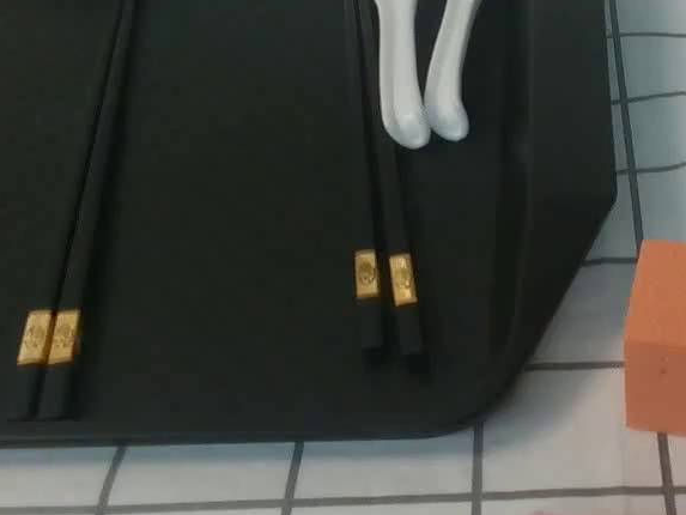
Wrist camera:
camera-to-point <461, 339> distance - 297 millimetres
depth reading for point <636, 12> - 399 millimetres
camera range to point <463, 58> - 384 millimetres
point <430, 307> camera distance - 308 millimetres
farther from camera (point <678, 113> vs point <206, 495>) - point <678, 113>
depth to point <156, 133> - 388 millimetres
